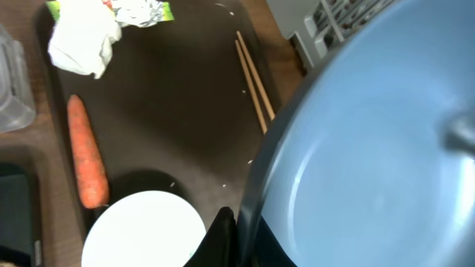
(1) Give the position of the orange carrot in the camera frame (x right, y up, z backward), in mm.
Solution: (-159, -57, -260)
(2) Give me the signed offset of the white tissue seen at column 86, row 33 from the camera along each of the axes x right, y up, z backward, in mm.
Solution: (-191, 126, -298)
